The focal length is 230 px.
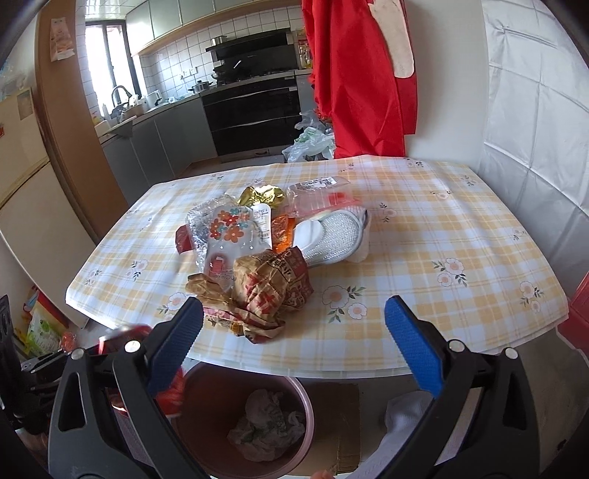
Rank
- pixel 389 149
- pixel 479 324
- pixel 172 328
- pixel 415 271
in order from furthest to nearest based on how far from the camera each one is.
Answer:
pixel 389 149 → pixel 415 271 → pixel 479 324 → pixel 172 328

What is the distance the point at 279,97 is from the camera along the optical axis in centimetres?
169.6

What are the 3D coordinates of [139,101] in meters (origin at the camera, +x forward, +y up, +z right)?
(1.803, 1.550, -1.797)

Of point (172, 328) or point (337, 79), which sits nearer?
point (172, 328)

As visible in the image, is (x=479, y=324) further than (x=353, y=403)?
No

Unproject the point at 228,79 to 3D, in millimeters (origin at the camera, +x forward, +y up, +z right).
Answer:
(1732, 1498, -644)

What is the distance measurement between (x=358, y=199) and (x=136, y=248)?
0.553 m

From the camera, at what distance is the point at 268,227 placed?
372mm

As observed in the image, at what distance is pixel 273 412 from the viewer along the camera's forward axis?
0.407m

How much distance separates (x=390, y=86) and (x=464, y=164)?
37.9cm

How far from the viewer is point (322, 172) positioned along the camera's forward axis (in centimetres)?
60.8

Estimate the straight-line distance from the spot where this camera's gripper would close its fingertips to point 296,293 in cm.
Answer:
16.1

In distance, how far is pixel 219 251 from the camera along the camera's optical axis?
1.145 ft

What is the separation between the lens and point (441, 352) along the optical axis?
0.061 m

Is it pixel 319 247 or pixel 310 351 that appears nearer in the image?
pixel 310 351

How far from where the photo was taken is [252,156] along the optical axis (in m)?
2.088

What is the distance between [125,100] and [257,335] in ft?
8.620

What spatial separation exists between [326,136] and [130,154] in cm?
139.2

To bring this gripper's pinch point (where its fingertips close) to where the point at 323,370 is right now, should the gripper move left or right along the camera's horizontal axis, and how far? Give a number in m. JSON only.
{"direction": "right", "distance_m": 0.033}

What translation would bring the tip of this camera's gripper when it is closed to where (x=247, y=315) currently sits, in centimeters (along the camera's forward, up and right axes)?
(12.8, -5.9, -5.9)

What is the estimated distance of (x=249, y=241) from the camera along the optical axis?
362mm

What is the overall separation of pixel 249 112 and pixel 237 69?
0.526 metres

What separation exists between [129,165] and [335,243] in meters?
1.661

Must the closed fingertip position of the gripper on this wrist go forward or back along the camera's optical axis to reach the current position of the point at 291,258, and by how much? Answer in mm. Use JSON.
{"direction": "forward", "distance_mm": 156}

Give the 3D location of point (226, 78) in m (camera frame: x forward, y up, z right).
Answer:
(1.726, 1.512, -0.659)

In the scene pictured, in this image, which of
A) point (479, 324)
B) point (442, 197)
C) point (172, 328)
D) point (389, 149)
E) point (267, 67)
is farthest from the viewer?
point (267, 67)

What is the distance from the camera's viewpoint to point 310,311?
0.989ft
